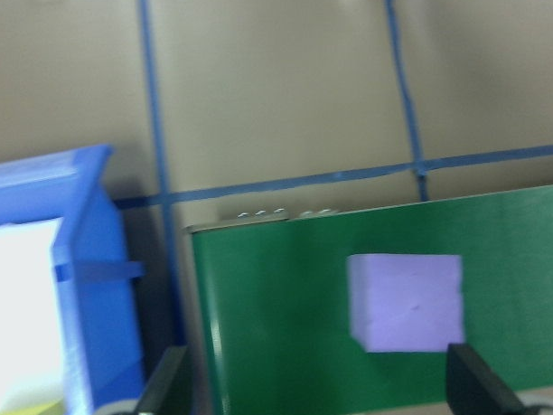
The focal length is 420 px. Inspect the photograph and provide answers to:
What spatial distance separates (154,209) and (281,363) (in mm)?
180

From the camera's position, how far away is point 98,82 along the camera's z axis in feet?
1.277

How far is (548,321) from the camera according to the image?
0.943ft

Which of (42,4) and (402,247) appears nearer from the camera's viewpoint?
(402,247)

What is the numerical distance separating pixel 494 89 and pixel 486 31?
57 millimetres

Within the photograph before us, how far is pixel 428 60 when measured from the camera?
38.6cm

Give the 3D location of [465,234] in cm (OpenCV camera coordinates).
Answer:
(13.4, 1.9, 29.4)

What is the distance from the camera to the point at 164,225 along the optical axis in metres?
0.376

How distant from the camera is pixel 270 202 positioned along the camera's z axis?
0.376 metres

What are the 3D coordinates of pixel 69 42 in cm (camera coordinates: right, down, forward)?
(-19.5, -15.5, 39.4)

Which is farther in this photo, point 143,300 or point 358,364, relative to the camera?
point 143,300

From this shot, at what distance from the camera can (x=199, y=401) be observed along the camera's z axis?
35.6 cm

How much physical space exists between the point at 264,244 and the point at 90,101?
0.738ft

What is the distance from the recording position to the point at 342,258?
0.292 metres

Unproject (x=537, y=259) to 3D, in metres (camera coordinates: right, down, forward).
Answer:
(0.184, 0.036, 0.292)

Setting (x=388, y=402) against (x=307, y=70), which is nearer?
(x=388, y=402)

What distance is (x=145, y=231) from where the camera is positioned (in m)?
0.375

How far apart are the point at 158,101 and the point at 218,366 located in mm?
239

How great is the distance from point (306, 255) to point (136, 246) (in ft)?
0.547

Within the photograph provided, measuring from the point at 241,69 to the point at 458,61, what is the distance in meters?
0.202

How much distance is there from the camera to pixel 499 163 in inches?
14.77
